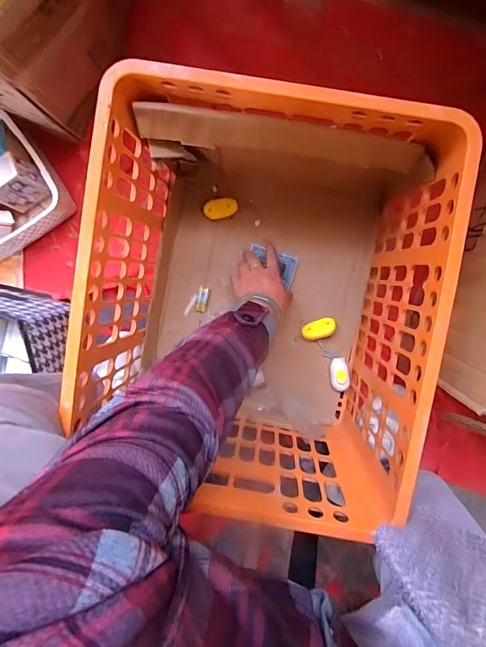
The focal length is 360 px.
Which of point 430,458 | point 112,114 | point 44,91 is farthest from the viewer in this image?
point 430,458

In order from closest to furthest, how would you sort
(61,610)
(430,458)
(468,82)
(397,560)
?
(61,610) → (397,560) → (468,82) → (430,458)

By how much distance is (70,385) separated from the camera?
1.351 feet

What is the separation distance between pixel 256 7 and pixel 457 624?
2.619 feet

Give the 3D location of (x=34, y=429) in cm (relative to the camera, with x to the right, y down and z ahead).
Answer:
(-18.0, 9.1, 33.4)

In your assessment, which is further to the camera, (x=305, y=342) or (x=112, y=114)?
(x=305, y=342)

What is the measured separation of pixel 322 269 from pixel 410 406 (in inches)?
12.30

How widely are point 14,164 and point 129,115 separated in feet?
0.991

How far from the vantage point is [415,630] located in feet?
0.715

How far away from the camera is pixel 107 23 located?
0.518m

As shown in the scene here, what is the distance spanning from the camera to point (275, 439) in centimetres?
58.5

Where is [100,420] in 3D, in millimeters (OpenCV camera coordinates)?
(-105, 72, 284)

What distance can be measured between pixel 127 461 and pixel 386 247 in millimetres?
489

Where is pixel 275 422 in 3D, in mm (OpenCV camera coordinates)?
(60, 168, 639)

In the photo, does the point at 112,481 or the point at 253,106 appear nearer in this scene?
the point at 112,481

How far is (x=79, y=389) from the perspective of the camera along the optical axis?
1.397ft

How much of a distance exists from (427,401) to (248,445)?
273 millimetres

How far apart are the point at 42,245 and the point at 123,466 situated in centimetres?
60.7

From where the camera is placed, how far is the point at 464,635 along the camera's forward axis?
195 millimetres

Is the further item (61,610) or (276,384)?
(276,384)

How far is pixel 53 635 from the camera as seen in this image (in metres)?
0.139

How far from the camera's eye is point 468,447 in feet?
2.158

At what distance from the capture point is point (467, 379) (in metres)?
0.398
